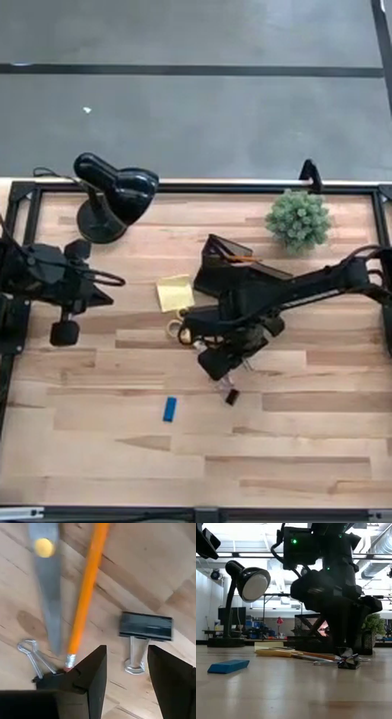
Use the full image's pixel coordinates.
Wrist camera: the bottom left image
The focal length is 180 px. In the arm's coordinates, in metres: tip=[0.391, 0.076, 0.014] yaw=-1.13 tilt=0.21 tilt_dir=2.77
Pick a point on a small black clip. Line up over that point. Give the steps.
Small black clip: pixel (145, 626)
Spot straight below the gripper: (131, 639)
Gap right in the image ~ 0.008 m
Gap up in the image ~ 0.010 m
Image right, in the arm's axes = (cos(yaw), sin(yaw)) = (cos(-1.13), sin(-1.13)) = (0.427, -0.904)
Image up, in the arm's axes = (-sin(yaw), cos(yaw)) = (0.904, 0.427)
Move = gap right * image right + gap up * image up = 0.008 * (0.427, -0.904) + 0.010 * (0.904, 0.427) = (0.012, -0.003) m
New position = tip + move = (0.391, 0.076) + (0.012, -0.003) = (0.403, 0.073) m
Length of the move = sqrt(0.012**2 + (-0.003)**2) = 0.012 m
Already lined up (within 0.02 m)? 0.012 < 0.02, so yes
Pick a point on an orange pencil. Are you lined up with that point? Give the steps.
Orange pencil: pixel (88, 588)
Spot straight below the gripper: (131, 639)
Gap right in the image ~ -0.028 m
Gap up in the image ~ 0.035 m
Image right, in the arm's axes = (cos(yaw), sin(yaw)) = (cos(-1.13), sin(-1.13)) = (0.427, -0.904)
Image up, in the arm's axes = (-sin(yaw), cos(yaw)) = (0.904, 0.427)
Move = gap right * image right + gap up * image up = -0.028 * (0.427, -0.904) + 0.035 * (0.904, 0.427) = (0.020, 0.040) m
New position = tip + move = (0.391, 0.076) + (0.020, 0.040) = (0.411, 0.116) m
Length of the move = sqrt(0.020**2 + 0.040**2) = 0.045 m
Lined up (within 0.02 m)? 0.045 >= 0.02, so no
